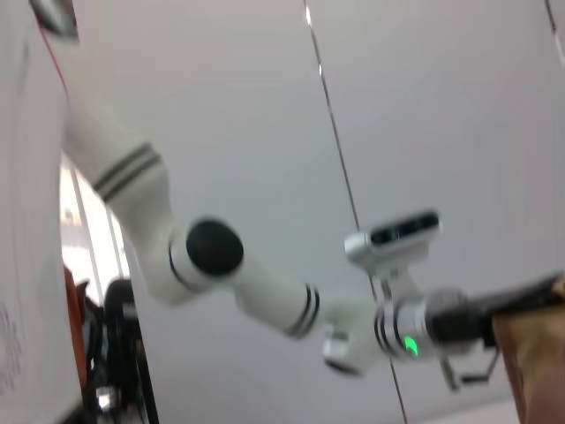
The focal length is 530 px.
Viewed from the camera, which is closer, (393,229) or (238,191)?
(393,229)

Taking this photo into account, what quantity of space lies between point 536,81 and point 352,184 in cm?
36.2

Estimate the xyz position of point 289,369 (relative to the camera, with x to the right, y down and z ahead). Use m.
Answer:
(0.001, 0.256, 0.878)

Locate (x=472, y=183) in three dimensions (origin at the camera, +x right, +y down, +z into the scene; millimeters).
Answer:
(313, -51, 912)

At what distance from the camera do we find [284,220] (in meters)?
0.90

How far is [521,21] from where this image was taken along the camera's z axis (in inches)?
36.74

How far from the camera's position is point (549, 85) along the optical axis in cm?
92.6

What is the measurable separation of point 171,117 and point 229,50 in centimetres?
15.2

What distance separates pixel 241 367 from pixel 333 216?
0.29 meters

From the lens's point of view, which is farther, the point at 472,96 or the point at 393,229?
the point at 472,96

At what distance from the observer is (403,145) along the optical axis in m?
0.92

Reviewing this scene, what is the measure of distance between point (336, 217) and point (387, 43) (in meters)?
0.32

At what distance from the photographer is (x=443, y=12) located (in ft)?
3.06

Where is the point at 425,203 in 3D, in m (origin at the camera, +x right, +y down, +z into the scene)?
(0.231, -0.016, 0.907)

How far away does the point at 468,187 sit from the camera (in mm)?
911

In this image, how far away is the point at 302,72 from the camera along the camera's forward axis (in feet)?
3.02

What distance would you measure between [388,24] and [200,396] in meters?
0.70

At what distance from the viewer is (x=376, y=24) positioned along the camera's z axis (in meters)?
0.93

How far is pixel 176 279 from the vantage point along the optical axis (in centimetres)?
50.8

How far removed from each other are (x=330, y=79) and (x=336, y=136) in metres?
0.10

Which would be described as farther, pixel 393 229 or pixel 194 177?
pixel 194 177
